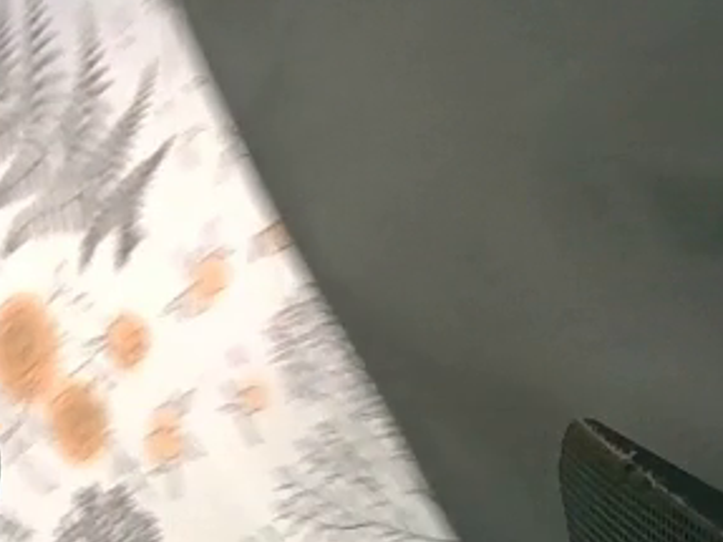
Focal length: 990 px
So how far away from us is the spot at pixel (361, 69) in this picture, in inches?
11.6 in
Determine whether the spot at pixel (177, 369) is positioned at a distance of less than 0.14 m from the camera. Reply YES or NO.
NO
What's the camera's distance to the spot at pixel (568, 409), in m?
0.258 m
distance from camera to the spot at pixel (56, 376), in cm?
35.9 cm
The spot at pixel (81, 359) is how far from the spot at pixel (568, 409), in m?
0.181 m
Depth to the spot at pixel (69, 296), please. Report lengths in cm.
35.7 cm
